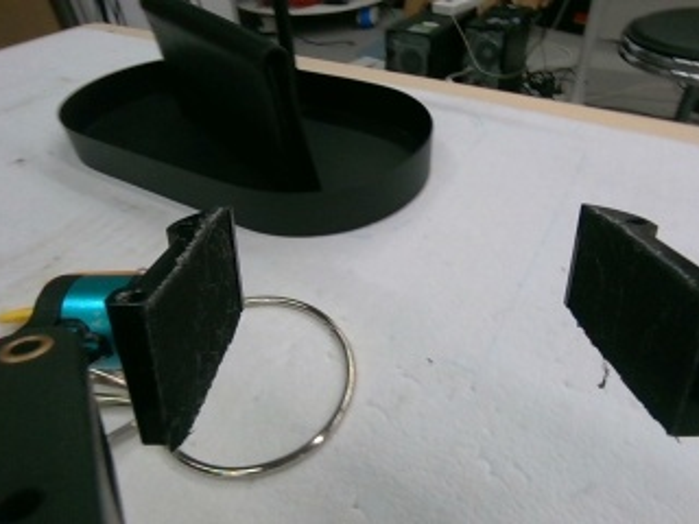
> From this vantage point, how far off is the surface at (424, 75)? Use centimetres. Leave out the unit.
154.8
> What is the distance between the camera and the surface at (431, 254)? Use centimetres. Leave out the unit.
25.2
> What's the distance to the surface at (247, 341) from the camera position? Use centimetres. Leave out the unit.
21.6
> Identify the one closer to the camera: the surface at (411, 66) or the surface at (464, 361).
surface at (464, 361)
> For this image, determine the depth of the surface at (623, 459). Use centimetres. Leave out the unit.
16.2
